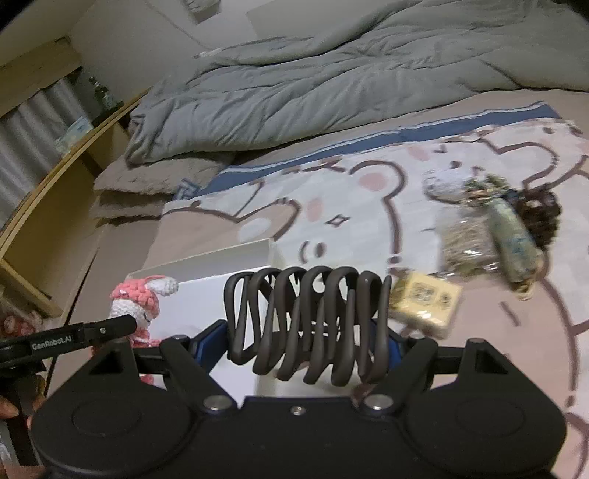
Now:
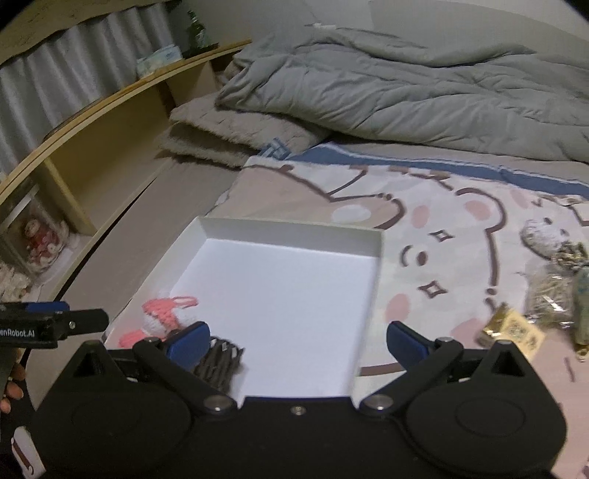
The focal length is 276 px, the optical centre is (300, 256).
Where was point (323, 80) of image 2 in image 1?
[211, 109]
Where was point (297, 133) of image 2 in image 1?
[204, 166]
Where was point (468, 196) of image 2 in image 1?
[361, 171]
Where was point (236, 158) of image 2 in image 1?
[158, 208]
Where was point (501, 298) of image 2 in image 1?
[406, 264]
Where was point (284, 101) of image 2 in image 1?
[182, 141]
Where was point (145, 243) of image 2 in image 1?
[102, 310]
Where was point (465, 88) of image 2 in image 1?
[350, 65]
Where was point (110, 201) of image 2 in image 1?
[68, 280]
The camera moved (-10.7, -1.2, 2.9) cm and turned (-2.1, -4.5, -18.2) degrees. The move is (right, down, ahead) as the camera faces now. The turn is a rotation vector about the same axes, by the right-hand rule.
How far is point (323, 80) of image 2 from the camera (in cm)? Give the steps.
In image 1: (211, 109)
Lens distortion: too large to triangulate
Depth by eye ~ 58.2 cm
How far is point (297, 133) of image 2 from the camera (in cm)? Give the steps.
In image 1: (204, 166)
Lens distortion: too large to triangulate
Depth by eye ~ 65.5 cm
